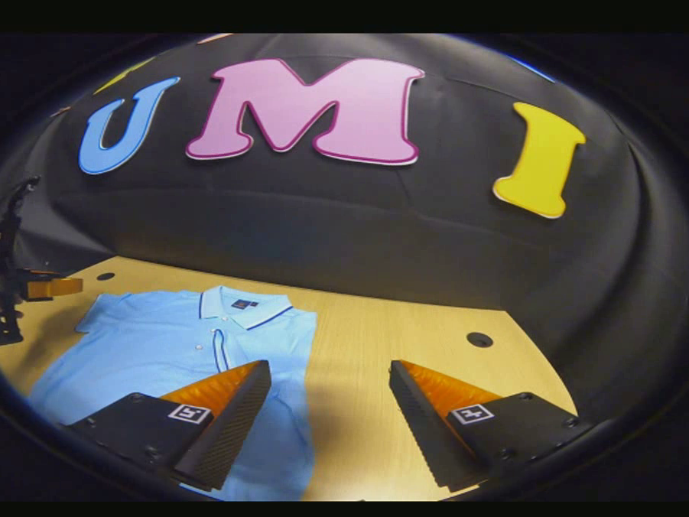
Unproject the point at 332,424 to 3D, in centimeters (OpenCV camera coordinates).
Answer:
(-1.0, 20.8, 19.3)

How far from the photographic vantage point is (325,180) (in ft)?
1.140

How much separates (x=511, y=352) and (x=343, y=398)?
37.2 centimetres

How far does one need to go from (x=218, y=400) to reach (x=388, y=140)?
0.376 m

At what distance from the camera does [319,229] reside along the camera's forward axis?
0.406 meters

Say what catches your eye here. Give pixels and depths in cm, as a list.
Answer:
- shirt [160, 346]: 24.1 cm

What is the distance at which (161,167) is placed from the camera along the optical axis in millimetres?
315

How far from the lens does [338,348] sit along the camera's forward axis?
337mm

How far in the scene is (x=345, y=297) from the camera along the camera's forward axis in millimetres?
502

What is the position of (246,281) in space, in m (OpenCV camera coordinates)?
(-0.228, 0.056, 0.507)

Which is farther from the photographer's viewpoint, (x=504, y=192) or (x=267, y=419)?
(x=504, y=192)

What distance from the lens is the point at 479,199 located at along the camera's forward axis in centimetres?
33.5

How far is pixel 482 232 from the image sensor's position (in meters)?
0.370

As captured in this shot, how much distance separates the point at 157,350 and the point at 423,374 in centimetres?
35.9

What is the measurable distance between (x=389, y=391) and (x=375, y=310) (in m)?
0.227

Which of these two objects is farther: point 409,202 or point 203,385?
point 409,202

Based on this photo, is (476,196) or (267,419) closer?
(267,419)

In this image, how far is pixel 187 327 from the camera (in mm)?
306
